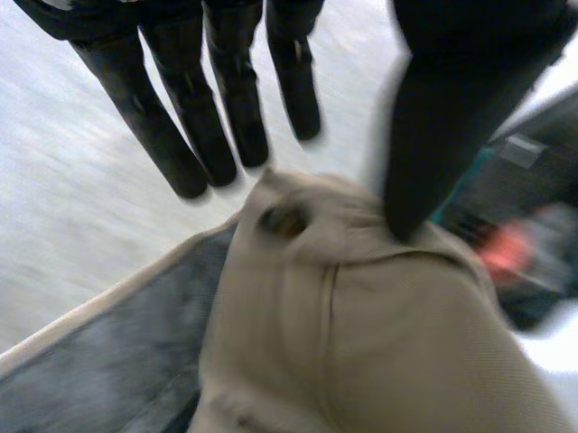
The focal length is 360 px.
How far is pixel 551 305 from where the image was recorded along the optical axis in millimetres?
406

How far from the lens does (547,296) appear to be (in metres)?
0.411
